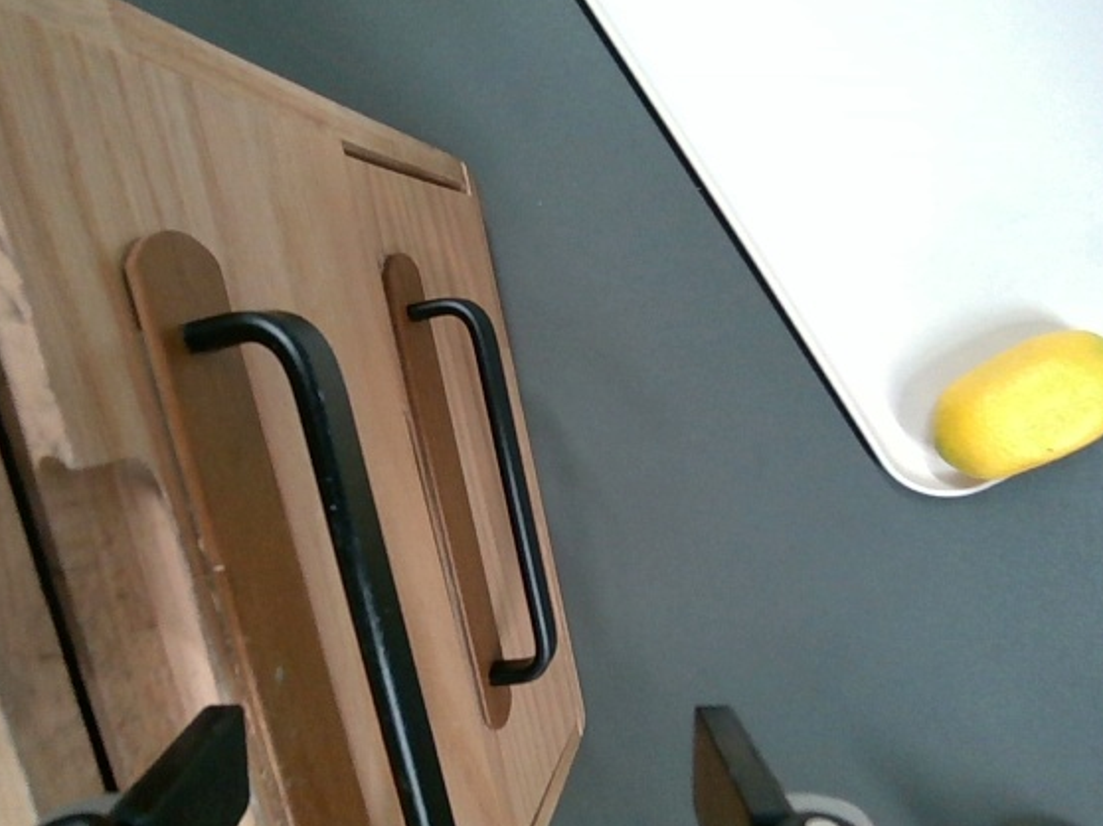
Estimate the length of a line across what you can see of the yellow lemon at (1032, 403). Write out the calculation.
Actual size ≈ 5.1 cm
Edges: (1006, 351), (1059, 457)
Size in pixels = √((1059 - 1006)² + (457 - 351)²) = 119 px
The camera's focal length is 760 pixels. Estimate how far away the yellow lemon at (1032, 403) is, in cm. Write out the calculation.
Depth = focal length · actual size / size in pixels = 760 · 5.1 / 119 = 32.6 cm
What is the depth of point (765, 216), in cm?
37.9
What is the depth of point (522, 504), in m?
0.32
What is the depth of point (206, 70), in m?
0.20
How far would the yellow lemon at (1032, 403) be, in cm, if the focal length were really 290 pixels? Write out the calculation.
Depth = focal length · actual size / size in pixels = 290 · 5.1 / 119 = 12.4 cm
